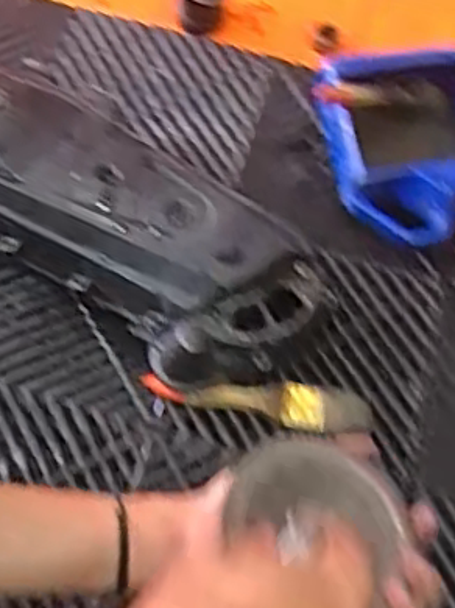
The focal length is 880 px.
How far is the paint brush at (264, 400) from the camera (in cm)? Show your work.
Edges: (139, 380), (373, 418)
Real span across the view ≈ 19.0 cm
Apparent span = √((373 − 139)² + (418 − 380)²) = 237 px
Distance from the camera = focal length × real span ÷ apparent span = 880 × 19.0 ÷ 237 = 70.5 cm
